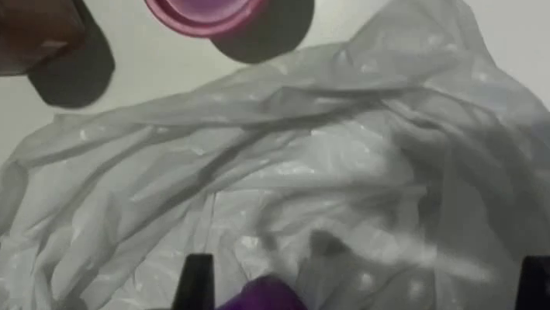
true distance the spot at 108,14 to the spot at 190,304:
0.190 metres
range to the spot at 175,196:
0.257 metres
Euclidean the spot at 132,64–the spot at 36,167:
0.066 metres
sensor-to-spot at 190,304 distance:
0.125 metres
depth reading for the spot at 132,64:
0.276 metres
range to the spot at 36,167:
0.256 metres
